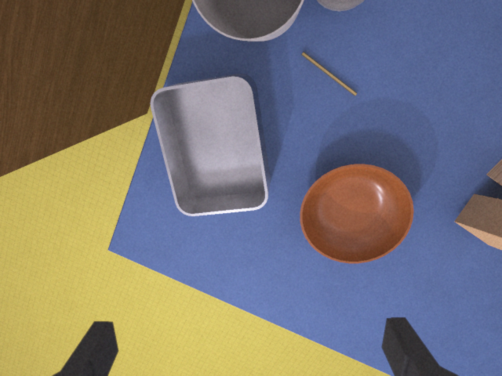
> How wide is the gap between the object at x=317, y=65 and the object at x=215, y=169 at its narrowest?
about 6.1 cm
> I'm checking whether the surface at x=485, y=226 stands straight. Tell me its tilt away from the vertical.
about 0°
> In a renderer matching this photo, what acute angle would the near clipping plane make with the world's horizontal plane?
about 22°
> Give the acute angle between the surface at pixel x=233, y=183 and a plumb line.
about 90°
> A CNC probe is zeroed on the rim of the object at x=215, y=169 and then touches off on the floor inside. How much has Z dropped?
about 5.0 cm
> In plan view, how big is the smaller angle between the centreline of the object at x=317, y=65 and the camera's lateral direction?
about 35°
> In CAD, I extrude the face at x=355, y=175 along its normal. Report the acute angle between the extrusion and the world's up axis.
about 36°
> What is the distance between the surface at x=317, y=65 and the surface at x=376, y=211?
about 20.1 cm
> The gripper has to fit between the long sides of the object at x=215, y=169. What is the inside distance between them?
about 10.9 cm
